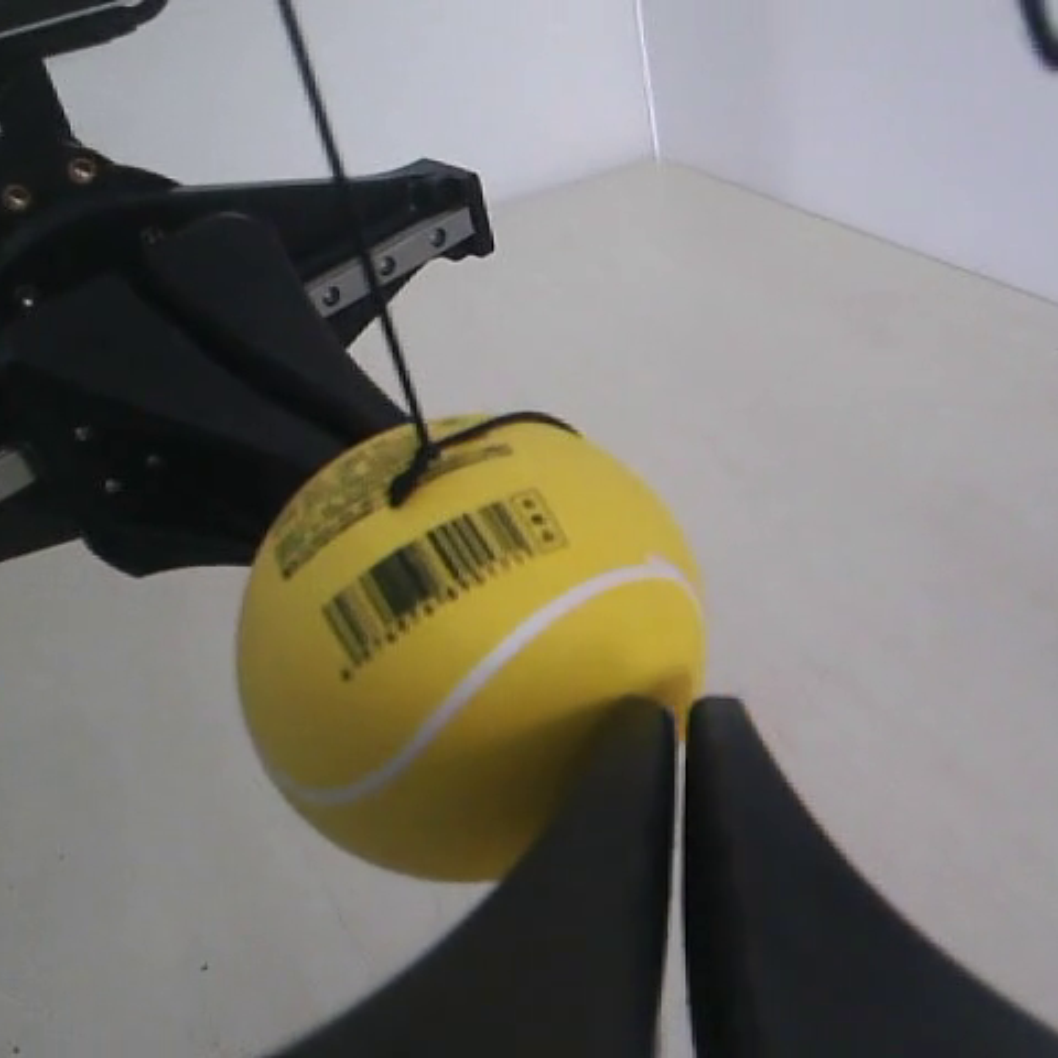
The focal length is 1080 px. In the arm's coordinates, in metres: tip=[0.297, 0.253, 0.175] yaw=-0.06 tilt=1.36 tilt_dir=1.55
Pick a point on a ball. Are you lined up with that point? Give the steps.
Ball: at (461, 640)
Where the gripper would land, going straight down: (684, 773)
Error right in the image ≈ -0.018 m
Error up in the image ≈ -0.005 m (as if seen from straight overhead; perspective puts the point's pixel above the landing spot)
Image right, in the arm's axes = (cos(yaw), sin(yaw)) = (cos(-0.06), sin(-0.06)) = (0.998, -0.060)
Image up, in the arm's axes = (-sin(yaw), cos(yaw)) = (0.060, 0.998)
Move = error right * image right + error up * image up = -0.018 * (0.998, -0.060) + (-0.005) * (0.060, 0.998) = (-0.018, -0.004) m
New position = tip + move = (0.297, 0.253) + (-0.018, -0.004) = (0.279, 0.249) m
Distance to move = sqrt((-0.018)^2 + (-0.004)^2) = 0.018 m
Lined up (within 0.02 m)? 0.018 < 0.02, so yes
